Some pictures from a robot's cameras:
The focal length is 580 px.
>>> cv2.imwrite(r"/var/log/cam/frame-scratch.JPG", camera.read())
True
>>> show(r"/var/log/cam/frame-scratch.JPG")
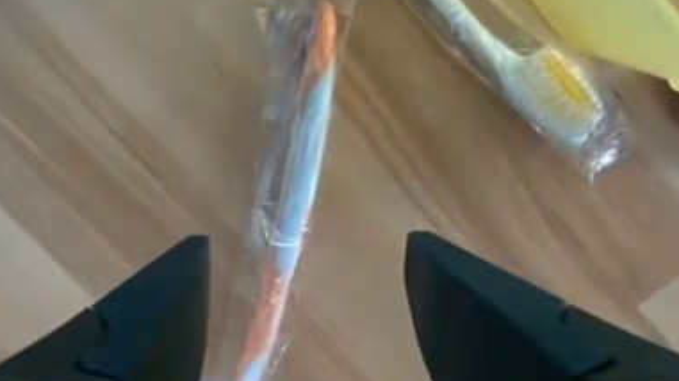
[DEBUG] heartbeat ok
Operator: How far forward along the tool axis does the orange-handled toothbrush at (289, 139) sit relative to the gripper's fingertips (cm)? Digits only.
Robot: 6.9
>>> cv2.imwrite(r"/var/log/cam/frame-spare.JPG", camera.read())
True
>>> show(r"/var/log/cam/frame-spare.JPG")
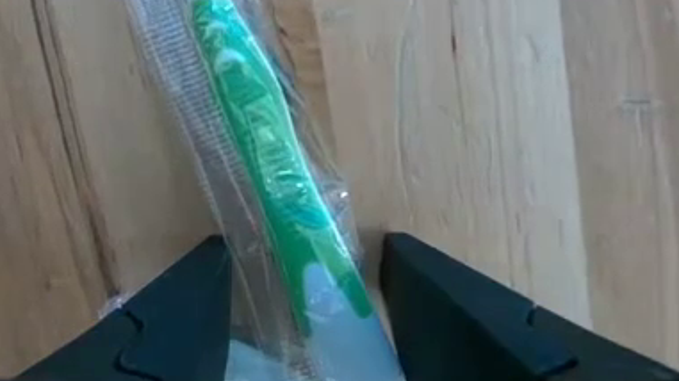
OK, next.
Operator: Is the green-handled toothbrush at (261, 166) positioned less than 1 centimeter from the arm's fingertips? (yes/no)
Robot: no
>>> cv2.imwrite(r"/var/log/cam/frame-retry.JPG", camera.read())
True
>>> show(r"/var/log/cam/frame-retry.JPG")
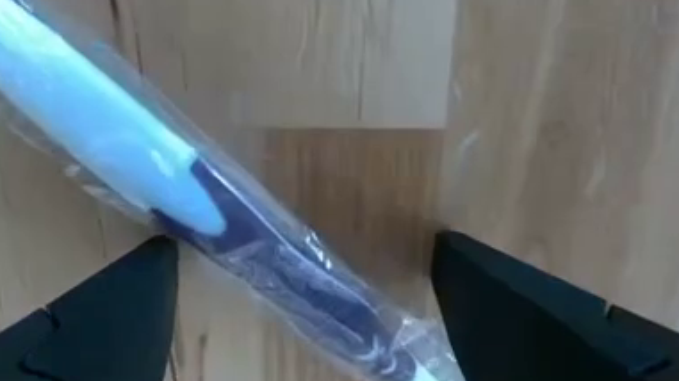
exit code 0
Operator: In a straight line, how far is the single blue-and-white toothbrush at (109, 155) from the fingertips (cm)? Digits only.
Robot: 4.4
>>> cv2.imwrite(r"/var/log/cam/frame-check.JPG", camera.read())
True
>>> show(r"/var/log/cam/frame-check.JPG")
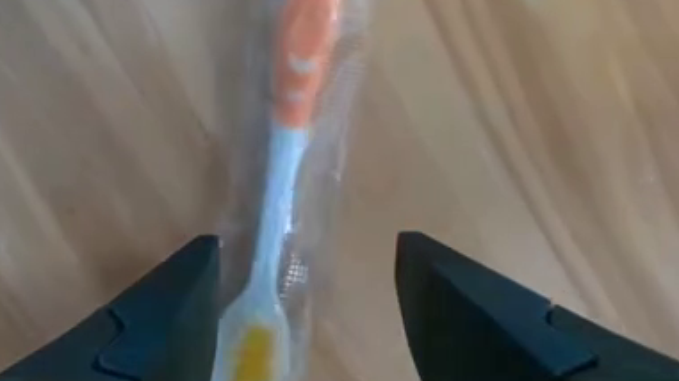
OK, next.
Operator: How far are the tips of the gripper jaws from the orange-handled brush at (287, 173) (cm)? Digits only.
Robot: 1.6
